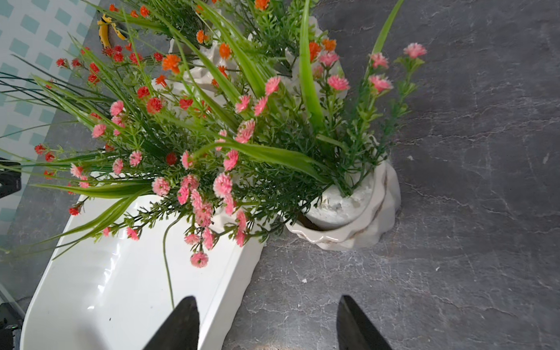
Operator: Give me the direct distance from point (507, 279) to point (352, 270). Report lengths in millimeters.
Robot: About 106 millimeters, straight-line.
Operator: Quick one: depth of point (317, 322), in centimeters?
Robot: It's roughly 24.3 centimeters from the lens.
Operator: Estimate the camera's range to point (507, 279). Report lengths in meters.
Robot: The depth is 0.195 meters.
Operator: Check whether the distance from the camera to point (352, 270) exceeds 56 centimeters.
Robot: No
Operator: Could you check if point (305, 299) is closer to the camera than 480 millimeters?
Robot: Yes
